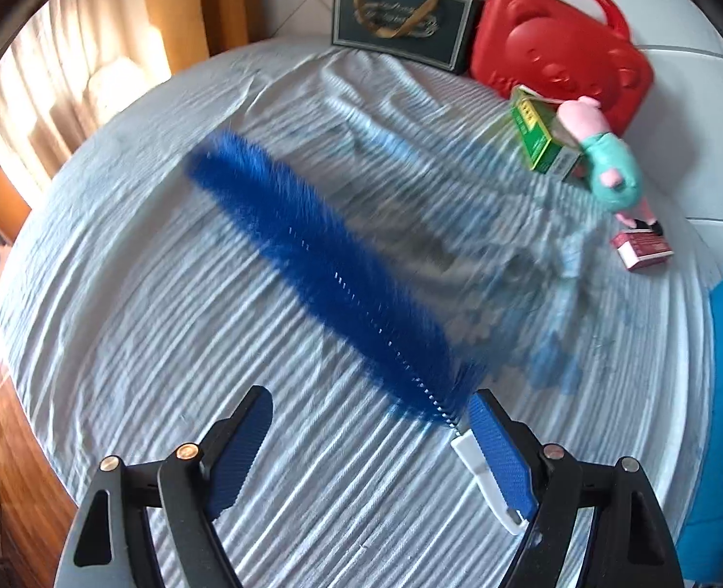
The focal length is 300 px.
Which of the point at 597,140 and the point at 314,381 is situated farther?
the point at 597,140

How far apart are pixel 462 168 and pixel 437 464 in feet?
0.896

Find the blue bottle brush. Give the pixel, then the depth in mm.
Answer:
(320,270), 193 mm

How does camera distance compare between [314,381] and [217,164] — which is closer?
[314,381]

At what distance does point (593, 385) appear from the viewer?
182 millimetres

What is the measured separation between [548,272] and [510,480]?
21.6 centimetres

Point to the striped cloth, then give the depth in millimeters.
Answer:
(125, 299), 193 millimeters

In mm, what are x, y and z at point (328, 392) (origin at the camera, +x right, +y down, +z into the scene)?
(-20, 60, 175)

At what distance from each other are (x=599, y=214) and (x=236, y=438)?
1.390 ft

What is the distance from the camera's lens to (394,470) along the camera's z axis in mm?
155

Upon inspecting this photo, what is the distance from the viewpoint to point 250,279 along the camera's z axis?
8.14 inches

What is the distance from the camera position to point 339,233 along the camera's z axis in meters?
0.195

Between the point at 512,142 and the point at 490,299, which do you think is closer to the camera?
the point at 490,299

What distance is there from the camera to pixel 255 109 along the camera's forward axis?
1.048 feet

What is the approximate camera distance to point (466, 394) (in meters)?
0.178

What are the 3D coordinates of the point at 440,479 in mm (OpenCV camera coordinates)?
(49, 113, 153)

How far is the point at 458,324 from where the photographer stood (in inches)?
7.90

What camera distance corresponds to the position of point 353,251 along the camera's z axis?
0.193 m

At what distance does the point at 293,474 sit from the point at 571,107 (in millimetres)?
497
